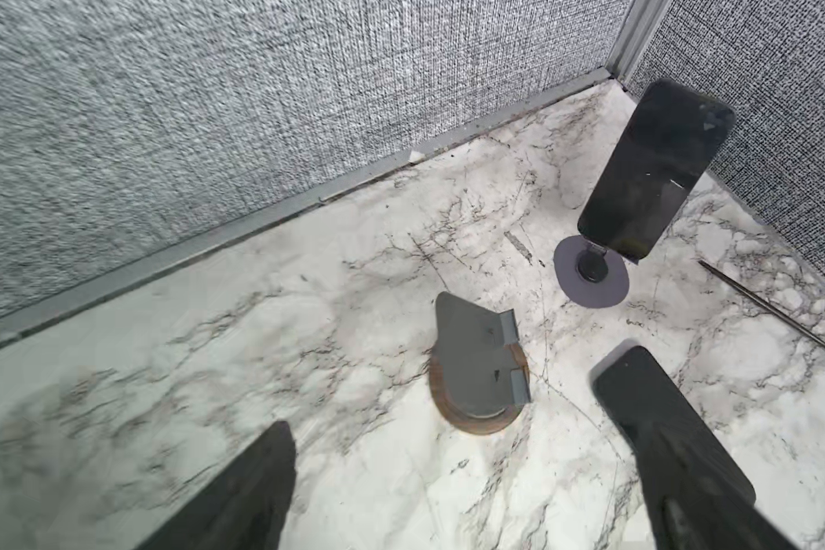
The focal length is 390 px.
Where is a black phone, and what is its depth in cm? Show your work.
Pixel: (678, 128)
Opposite edges: (615, 149), (690, 190)
Apparent size = √((690 - 615)² + (190 - 149)²) = 85 px
Actual size ≈ 7.0 cm
Distance from the camera = focal length · actual size / apparent size = 390 · 7.0 / 85 = 32.1 cm
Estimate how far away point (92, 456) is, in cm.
30.2
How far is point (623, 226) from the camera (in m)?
0.363
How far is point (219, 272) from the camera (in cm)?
38.4
